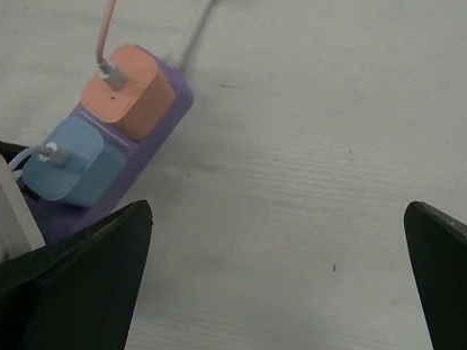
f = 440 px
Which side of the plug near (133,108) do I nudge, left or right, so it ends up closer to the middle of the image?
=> left
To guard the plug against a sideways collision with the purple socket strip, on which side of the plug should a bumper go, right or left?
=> left
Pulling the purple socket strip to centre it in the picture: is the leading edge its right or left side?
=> right
